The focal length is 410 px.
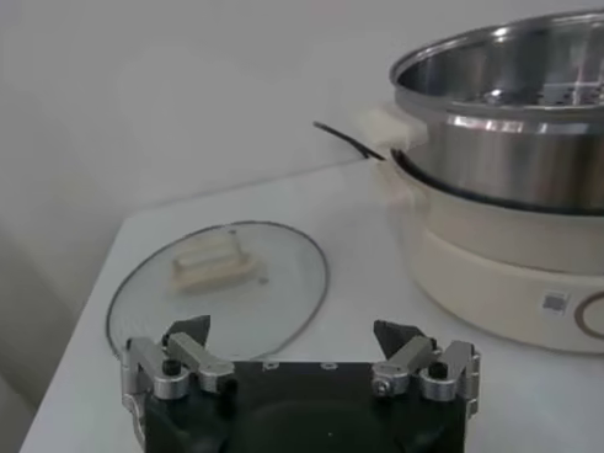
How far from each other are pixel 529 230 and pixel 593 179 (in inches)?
2.06

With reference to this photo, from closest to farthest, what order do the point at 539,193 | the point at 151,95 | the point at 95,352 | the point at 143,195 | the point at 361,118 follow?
the point at 539,193 → the point at 361,118 → the point at 95,352 → the point at 151,95 → the point at 143,195

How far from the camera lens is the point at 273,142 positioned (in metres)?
0.673

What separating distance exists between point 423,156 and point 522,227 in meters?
0.090

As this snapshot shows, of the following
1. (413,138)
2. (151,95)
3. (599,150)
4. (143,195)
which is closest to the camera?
(599,150)

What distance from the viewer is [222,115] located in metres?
0.637

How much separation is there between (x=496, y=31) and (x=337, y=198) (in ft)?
0.926

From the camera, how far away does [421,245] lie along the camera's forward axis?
1.303ft

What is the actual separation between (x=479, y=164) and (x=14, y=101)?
642 mm

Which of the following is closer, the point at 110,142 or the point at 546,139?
the point at 546,139

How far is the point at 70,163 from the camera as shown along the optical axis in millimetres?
638

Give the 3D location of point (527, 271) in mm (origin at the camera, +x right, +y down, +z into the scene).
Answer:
(173, 35, 323)

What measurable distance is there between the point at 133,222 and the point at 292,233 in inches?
11.74

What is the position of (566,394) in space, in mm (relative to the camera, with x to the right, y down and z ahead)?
(200, 127, 319)

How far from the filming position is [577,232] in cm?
28.7

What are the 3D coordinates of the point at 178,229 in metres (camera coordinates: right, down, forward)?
(-0.193, 0.005, 0.621)

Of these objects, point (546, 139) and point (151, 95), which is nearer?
point (546, 139)

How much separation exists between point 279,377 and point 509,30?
1.527 feet

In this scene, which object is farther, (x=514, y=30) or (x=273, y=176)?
(x=273, y=176)

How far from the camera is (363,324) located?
404 mm

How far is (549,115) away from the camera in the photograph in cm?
25.5

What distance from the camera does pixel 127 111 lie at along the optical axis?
2.006 ft

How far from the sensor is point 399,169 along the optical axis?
0.371 meters
